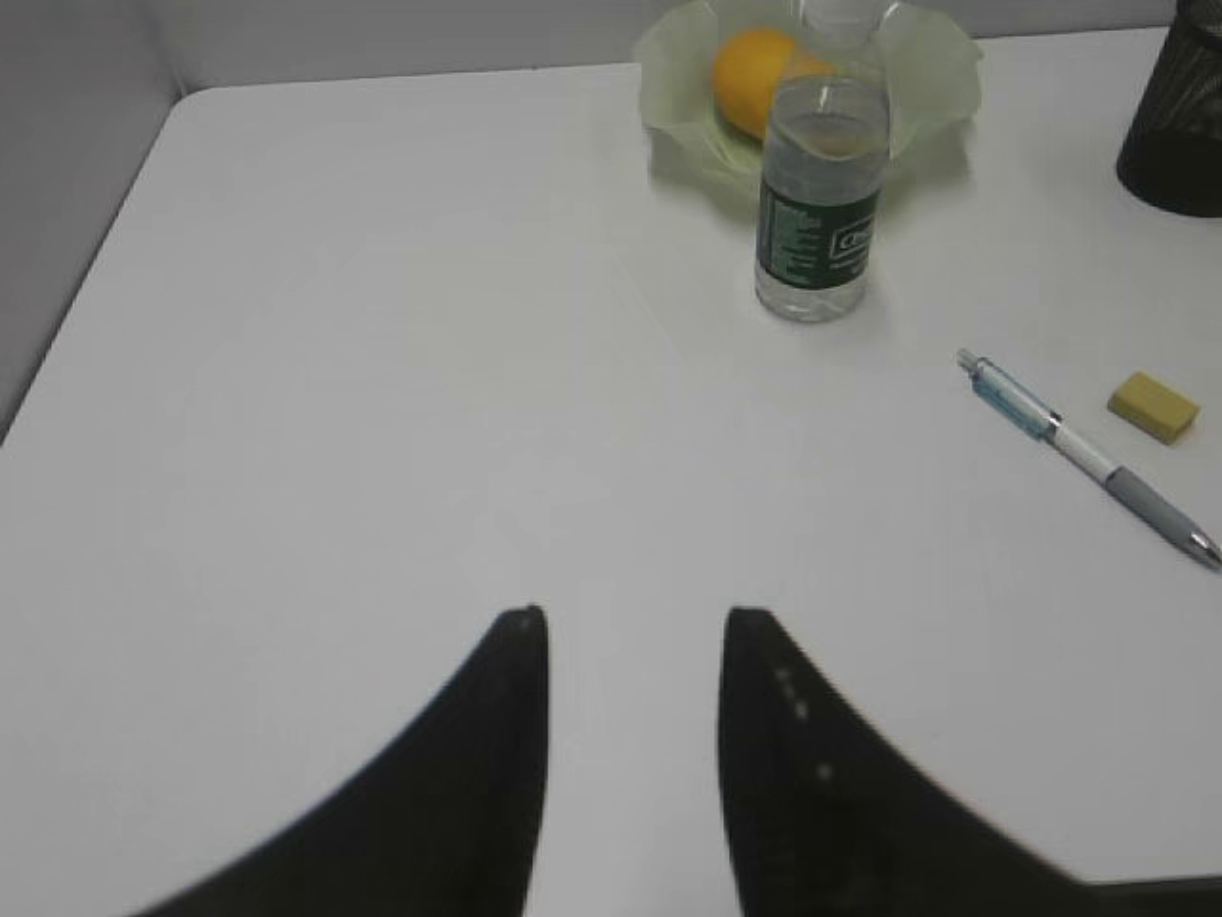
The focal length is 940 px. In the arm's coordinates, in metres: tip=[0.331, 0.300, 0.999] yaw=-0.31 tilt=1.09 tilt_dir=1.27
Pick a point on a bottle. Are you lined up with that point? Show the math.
Bottle: pixel (818, 211)
Where the gripper would land if lowered vertically: below the image
Error right in the image ≈ 0.091 m
Error up in the image ≈ 0.317 m
Image right, in the arm's axes = (cos(yaw), sin(yaw)) = (cos(-0.31), sin(-0.31)) = (0.952, -0.305)
Image up, in the arm's axes = (-sin(yaw), cos(yaw)) = (0.305, 0.952)
Move = error right × image right + error up × image up = 0.091 × (0.952, -0.305) + 0.317 × (0.305, 0.952) = (0.183, 0.274) m
New position = tip + move = (0.331, 0.300) + (0.183, 0.274) = (0.514, 0.574) m
Length of the move = √(0.183² + 0.274²) = 0.329 m
Lined up (within 0.02 m)? 0.329 ≥ 0.02, so no
